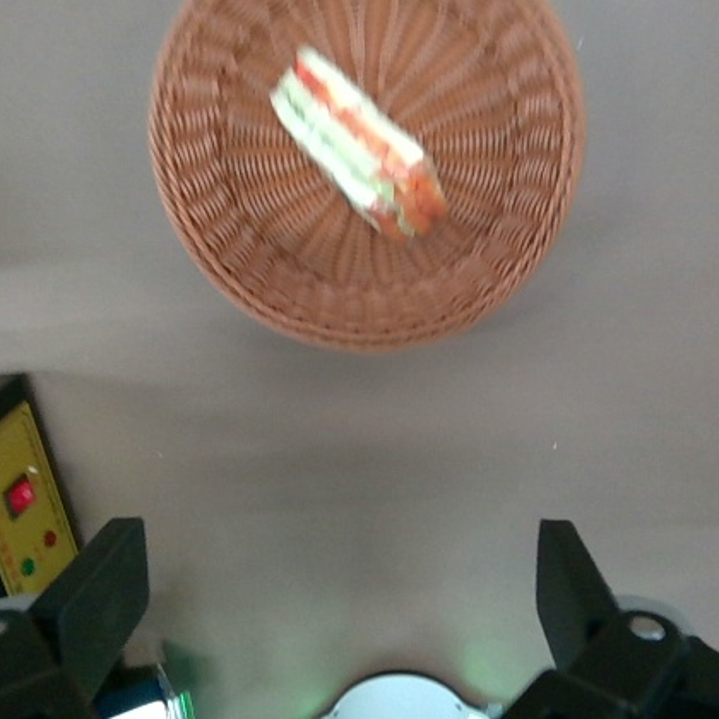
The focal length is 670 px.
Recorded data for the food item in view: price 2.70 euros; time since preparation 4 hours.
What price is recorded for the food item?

The recorded price of the food item is 2.70 euros.

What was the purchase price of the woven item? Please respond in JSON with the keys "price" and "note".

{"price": null, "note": "The purchase price cannot be determined from the photo."}

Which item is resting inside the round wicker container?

A sandwich is resting inside the round wicker container.

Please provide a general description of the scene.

The photo looks down on a plain grey surface, with a round brown wicker basket holding a sandwich near the top. Two dark gripper fingers are visible in the lower corners. At the left edge there is part of a yellow panel with a black border, bearing a red switch and small red and green round features.

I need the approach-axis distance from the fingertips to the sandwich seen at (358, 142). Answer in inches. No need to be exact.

10

